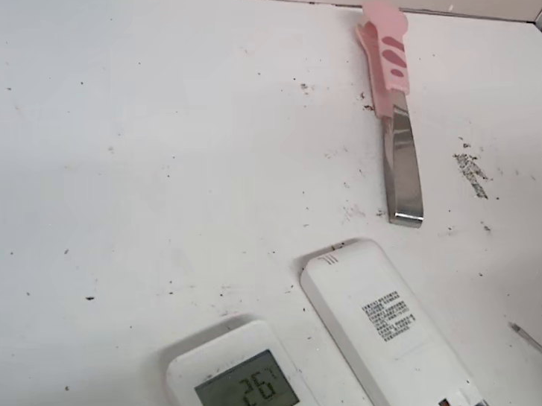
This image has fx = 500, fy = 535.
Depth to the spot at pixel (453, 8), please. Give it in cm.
approx. 61.2 cm
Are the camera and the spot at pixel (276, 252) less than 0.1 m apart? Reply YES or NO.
NO
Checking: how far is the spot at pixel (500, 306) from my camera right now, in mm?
approx. 304 mm
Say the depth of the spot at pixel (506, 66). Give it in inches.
approx. 20.7 in
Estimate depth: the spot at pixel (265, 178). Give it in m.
approx. 0.325 m
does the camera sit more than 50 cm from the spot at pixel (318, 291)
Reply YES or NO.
NO
